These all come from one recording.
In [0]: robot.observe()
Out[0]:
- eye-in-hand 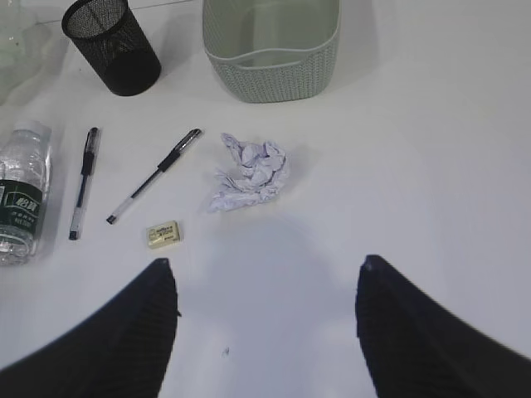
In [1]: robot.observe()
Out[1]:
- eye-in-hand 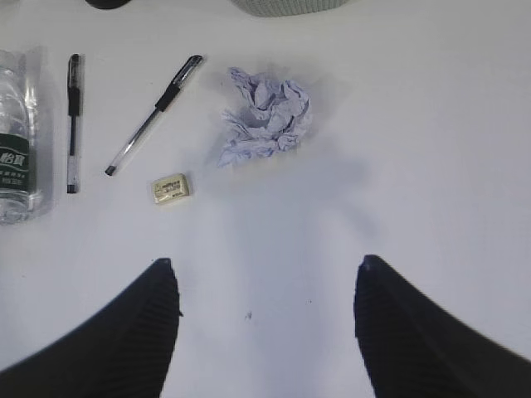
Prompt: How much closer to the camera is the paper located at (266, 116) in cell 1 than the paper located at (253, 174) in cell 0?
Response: 6.2 cm

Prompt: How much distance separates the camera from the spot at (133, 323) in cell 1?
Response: ~8.4 cm

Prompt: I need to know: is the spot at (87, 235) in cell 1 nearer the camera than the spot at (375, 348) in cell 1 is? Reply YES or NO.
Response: NO

